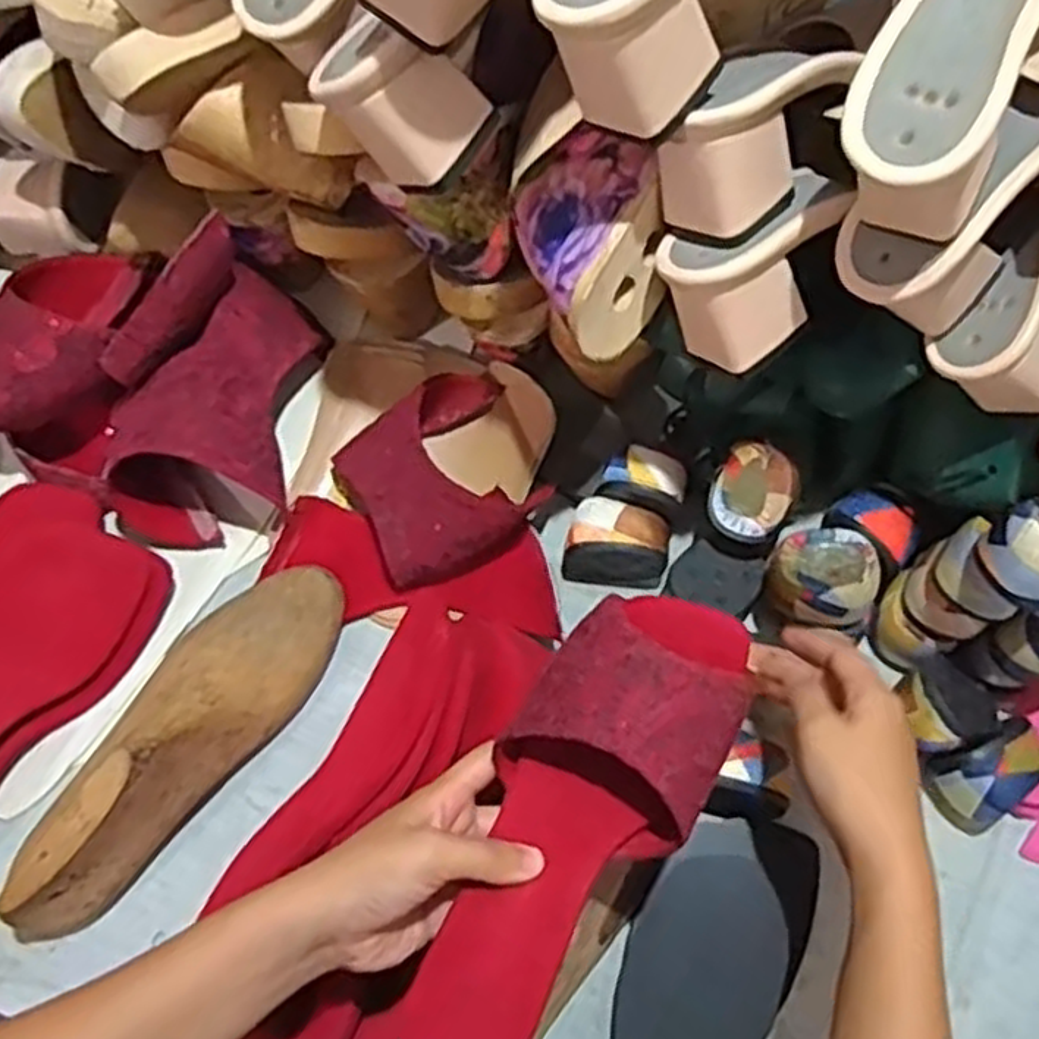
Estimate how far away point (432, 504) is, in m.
0.572
